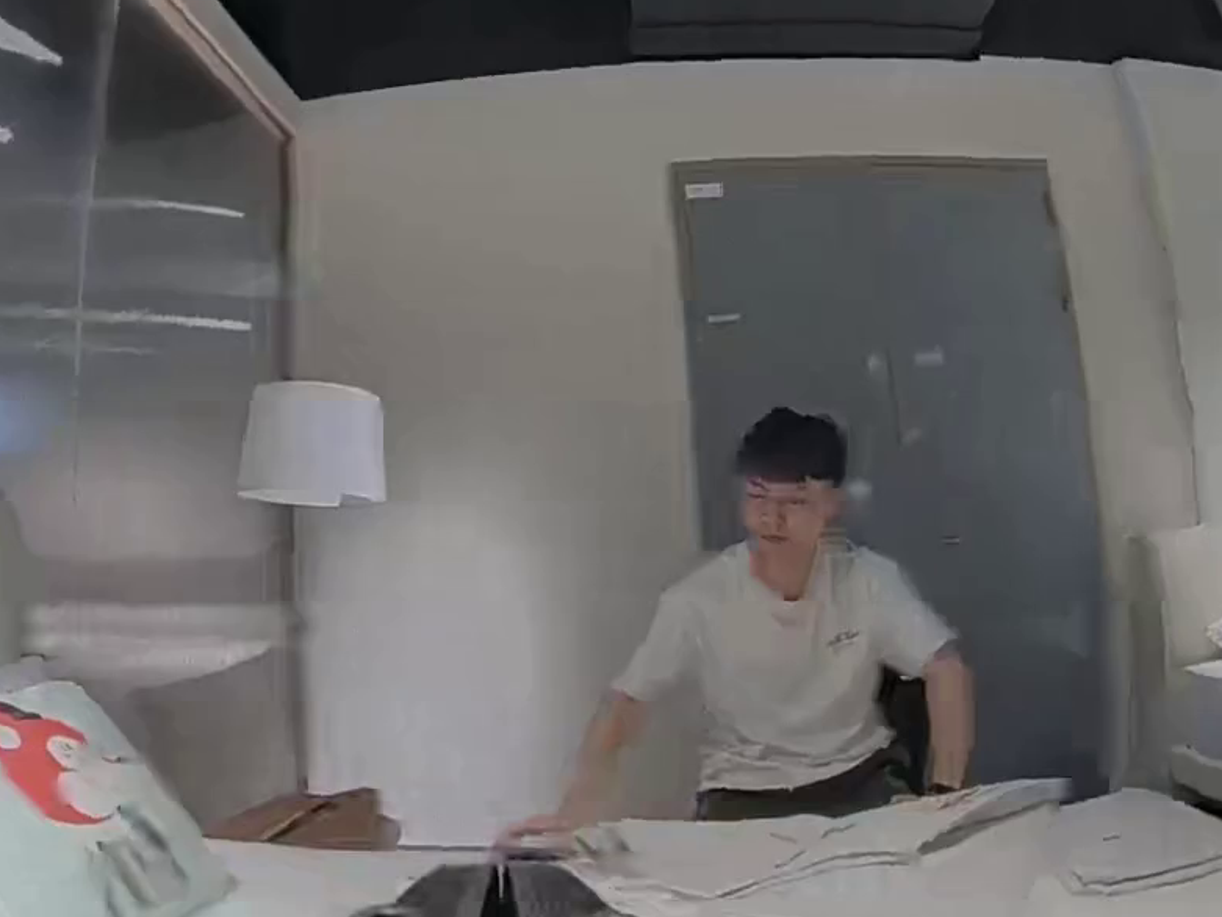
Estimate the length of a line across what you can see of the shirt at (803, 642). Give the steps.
True size ≈ 48.3 cm
Endpoints: (704, 732), (893, 563)
Size in the image = √((893 - 704)² + (732 - 563)²) = 254 px
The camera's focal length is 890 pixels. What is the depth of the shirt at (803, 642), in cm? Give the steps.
Depth = focal length · true size / size in the image = 890 · 48.3 / 254 = 169.2 cm
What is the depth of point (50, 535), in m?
1.681
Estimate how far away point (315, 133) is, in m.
3.170
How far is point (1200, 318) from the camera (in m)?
2.650
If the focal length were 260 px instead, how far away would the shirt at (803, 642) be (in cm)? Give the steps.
Depth = focal length · true size / size in the image = 260 · 48.3 / 254 = 49.4 cm
